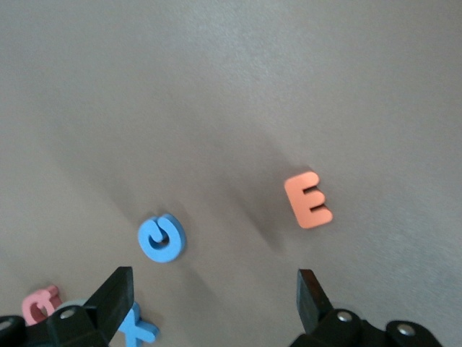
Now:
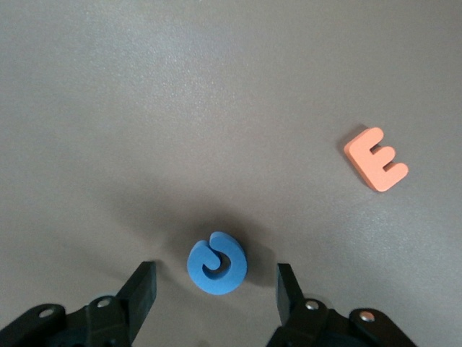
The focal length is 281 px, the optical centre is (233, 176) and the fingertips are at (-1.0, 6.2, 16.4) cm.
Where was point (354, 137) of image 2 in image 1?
[292, 176]
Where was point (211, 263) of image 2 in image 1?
[156, 237]
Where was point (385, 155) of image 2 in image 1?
[315, 199]
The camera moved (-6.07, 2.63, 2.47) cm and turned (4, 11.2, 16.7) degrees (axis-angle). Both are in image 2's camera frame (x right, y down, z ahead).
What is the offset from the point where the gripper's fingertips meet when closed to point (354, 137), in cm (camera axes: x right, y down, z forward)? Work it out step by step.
Match in image 1: (292, 176)
Lens distortion: small
With the camera's turn undone = (292, 176) rotated by (-4, -11.2, -16.7) degrees = (237, 186)
Parallax in x = 237 - 354 = -117 px
Pixels from centre = 237 - 233 = 4 px
Depth = (focal length * move right - pixels from centre * move ahead) / parallax = (281 * (-6.07) - 4 * 2.47) / (-117) = (-1705.67 - 9.88) / (-117) = -1715.55 / (-117) = 14.7 cm
Right of the camera = (x - centre x) * depth / focal length = (354 - 233) * 14.7 / 281 = 6.3 cm
Down from the camera = (y - centre y) * depth / focal length = (137 - 176) * 14.7 / 281 = -2.0 cm
From the fingertips = (right, down, depth) - fingertips = (6.3, -2.0, 14.7) - (-1.0, 6.2, 16.4) = (7.3, -8.2, -1.7) cm
Between the fingers? no
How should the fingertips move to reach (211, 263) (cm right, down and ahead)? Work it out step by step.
Match in image 1: (156, 237)
Lens distortion: small
With the camera's turn undone = (156, 237) rotated by (-4, -11.2, -16.7) degrees = (118, 293)
Parallax in x = 118 - 211 = -93 px
Pixels from centre = 118 - 233 = -115 px
Depth = (focal length * move right - pixels from centre * move ahead) / parallax = (281 * (-6.07) - (-115) * 2.47) / (-93) = (-1705.67 - (-284.05)) / (-93) = -1421.62 / (-93) = 15.3 cm
Right of the camera = (x - centre x) * depth / focal length = (211 - 233) * 15.3 / 281 = -1.2 cm
Down from the camera = (y - centre y) * depth / focal length = (263 - 176) * 15.3 / 281 = 4.7 cm
From the fingertips = (right, down, depth) - fingertips = (-1.2, 4.7, 15.3) - (-1.0, 6.2, 16.4) = (-0.2, -1.5, -1.1) cm
Between the fingers? maybe
